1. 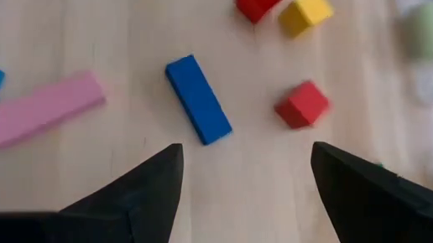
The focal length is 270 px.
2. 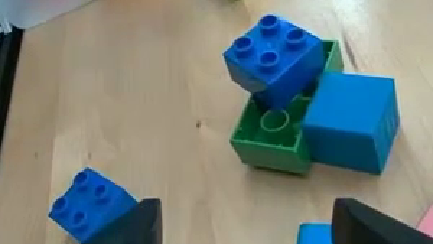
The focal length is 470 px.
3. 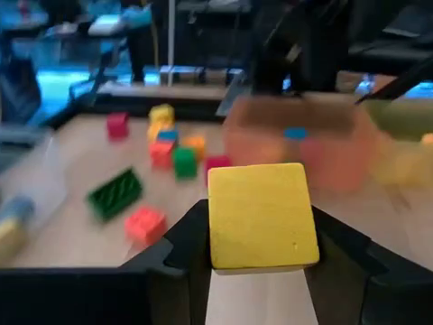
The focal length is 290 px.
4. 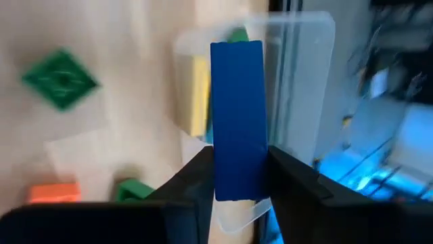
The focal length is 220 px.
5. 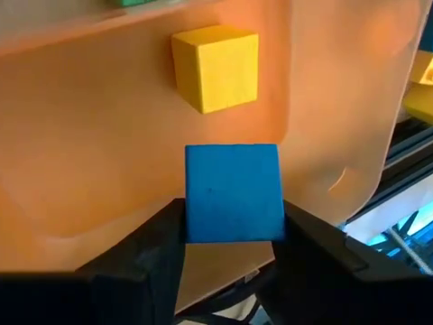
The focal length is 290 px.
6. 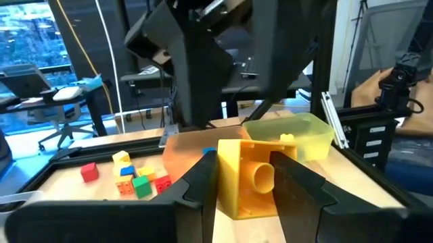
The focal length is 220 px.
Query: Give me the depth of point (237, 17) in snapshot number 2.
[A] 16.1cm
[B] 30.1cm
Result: [B]
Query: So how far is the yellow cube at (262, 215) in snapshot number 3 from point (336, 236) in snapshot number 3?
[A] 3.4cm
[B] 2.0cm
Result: [B]
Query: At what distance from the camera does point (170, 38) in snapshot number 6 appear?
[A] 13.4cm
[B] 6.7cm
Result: [A]
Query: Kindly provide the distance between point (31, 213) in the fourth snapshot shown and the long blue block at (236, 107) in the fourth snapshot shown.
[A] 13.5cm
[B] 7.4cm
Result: [B]
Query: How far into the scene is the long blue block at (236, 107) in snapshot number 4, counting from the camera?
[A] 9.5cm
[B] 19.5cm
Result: [A]
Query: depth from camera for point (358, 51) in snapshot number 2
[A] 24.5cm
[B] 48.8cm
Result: [A]
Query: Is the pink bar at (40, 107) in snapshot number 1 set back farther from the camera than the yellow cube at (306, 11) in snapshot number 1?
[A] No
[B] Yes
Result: [A]
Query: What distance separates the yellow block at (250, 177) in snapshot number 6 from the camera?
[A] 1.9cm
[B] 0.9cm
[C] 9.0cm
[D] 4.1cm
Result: [C]
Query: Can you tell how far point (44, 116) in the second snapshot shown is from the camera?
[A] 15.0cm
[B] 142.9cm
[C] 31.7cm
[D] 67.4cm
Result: [C]
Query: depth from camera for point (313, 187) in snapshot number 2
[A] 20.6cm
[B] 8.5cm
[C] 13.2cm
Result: [A]
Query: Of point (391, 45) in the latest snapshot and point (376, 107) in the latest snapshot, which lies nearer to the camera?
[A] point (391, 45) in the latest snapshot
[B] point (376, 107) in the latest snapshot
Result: [B]
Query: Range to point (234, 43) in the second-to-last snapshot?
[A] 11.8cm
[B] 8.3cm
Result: [A]
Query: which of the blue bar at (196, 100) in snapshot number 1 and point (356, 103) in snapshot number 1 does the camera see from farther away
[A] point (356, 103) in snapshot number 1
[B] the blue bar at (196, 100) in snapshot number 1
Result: [A]
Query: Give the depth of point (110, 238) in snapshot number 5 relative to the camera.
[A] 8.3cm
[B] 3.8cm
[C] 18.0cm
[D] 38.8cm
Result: [C]
